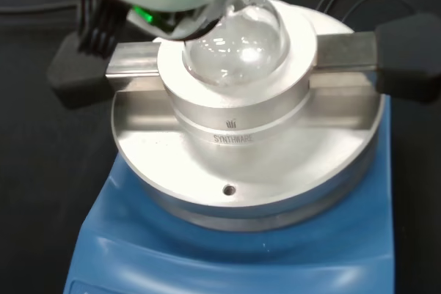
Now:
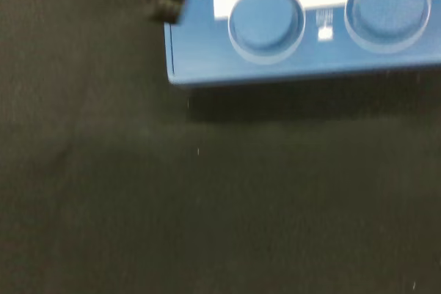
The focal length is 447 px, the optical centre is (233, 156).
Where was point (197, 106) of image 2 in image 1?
out of view
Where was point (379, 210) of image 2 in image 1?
out of view
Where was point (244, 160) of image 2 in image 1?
out of view
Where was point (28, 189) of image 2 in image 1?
out of view
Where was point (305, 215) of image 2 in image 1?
out of view
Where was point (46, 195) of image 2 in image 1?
out of view
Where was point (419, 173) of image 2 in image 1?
out of view
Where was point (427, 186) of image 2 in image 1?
out of view
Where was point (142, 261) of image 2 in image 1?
out of view
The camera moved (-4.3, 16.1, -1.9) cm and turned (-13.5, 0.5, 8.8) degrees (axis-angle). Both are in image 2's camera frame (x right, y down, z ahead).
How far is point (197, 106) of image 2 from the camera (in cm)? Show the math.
Same point in image 1: out of view, so can't triangulate
Estimated depth ≈ 26.8 cm
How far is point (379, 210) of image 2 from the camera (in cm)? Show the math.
Same point in image 1: out of view, so can't triangulate
Estimated depth ≈ 22.7 cm
